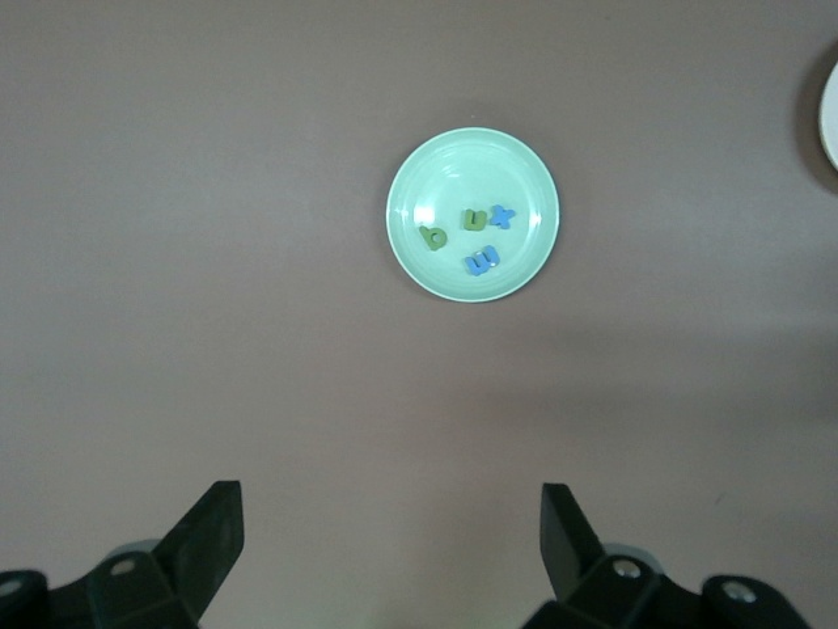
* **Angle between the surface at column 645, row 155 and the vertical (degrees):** 90
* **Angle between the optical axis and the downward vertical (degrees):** 7
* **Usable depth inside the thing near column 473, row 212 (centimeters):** 2.0
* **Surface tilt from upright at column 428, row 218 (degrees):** 85
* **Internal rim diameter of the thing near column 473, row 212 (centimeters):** 18.7
